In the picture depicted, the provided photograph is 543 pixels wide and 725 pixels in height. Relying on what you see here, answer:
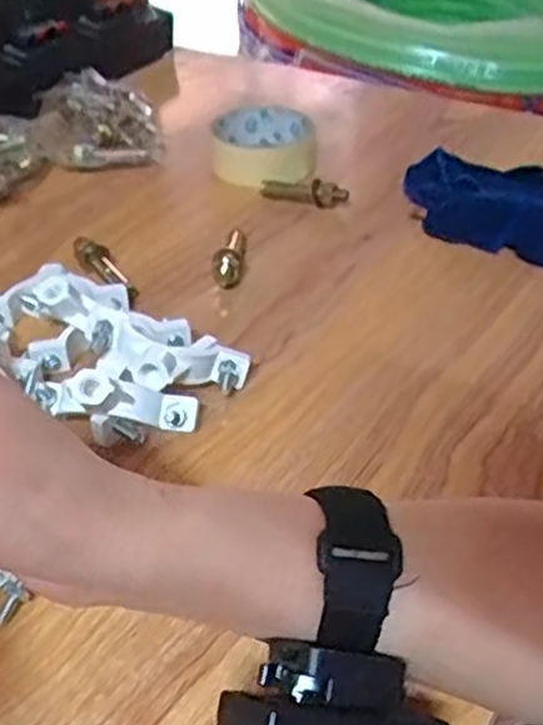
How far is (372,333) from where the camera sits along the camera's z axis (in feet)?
1.598

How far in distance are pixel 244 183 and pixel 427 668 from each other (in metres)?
0.460

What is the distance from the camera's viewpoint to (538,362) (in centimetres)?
46.1

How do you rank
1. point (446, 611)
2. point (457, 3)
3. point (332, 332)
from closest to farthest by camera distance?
point (446, 611) → point (332, 332) → point (457, 3)

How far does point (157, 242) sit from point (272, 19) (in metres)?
0.555

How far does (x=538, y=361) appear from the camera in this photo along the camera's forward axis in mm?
462

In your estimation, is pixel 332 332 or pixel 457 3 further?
pixel 457 3

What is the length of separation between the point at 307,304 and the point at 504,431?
15.0cm

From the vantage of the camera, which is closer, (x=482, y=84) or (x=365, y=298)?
(x=365, y=298)

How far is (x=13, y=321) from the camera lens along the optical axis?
48.5 cm

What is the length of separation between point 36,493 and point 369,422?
237 millimetres

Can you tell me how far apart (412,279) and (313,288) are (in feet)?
0.221

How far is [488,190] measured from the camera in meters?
0.565

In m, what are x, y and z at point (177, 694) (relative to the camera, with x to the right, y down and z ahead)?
(-0.035, 0.125, 0.292)

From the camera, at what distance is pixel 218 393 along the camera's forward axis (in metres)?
0.432

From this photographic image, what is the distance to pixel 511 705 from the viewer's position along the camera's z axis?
0.882 ft

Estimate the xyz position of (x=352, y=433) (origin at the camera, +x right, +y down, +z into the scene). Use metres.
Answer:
(0.042, 0.037, 0.417)

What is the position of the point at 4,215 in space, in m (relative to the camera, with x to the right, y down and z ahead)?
(-0.201, -0.109, 0.618)

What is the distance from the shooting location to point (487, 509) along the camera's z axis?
0.282 meters

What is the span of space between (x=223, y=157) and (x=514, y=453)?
365 millimetres

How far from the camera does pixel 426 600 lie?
0.818 ft

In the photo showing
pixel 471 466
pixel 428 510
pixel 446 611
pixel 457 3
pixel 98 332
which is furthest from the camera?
pixel 457 3

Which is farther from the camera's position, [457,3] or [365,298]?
[457,3]
